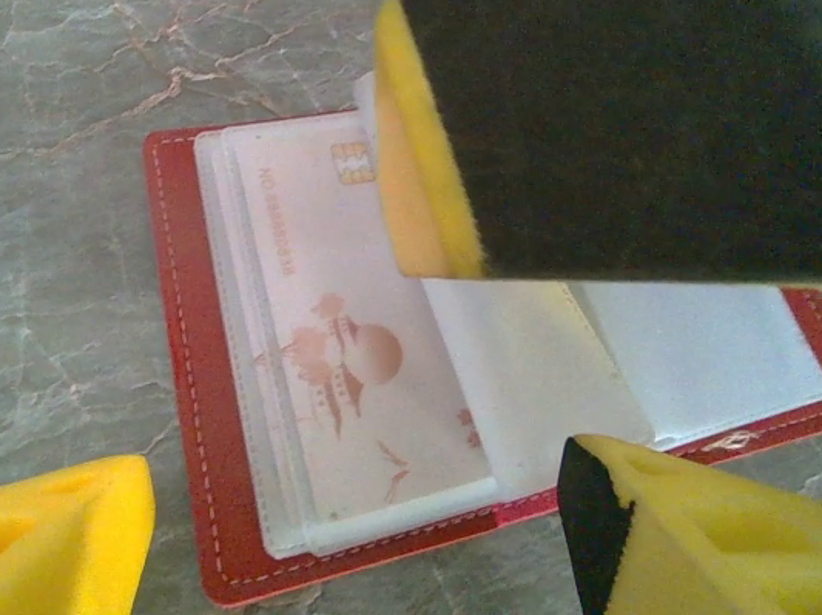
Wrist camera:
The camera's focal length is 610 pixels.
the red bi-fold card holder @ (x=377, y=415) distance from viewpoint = 4.8 inches
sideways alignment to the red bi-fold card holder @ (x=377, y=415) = 0.2 inches right
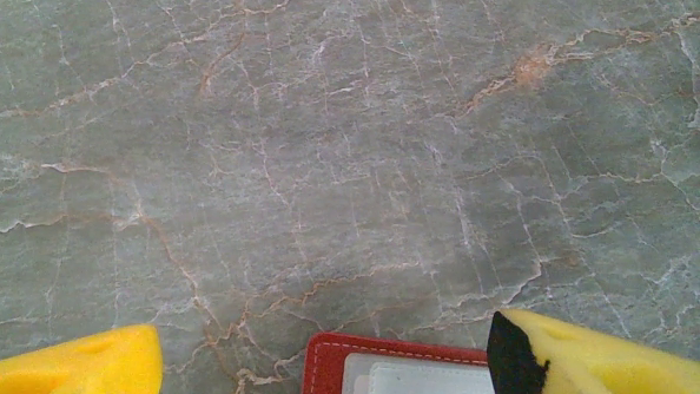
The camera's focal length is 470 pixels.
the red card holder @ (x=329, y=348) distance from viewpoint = 5.8 inches
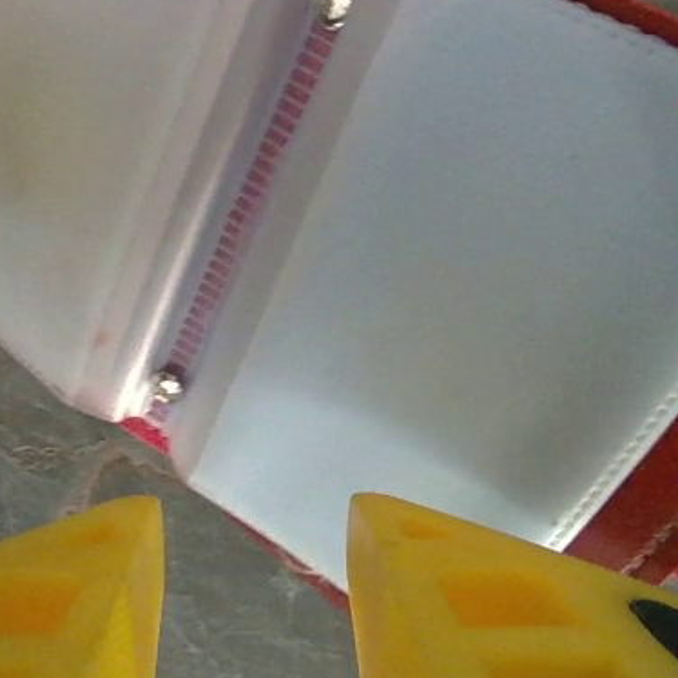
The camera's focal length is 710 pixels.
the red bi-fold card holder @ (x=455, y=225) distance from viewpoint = 4.1 inches
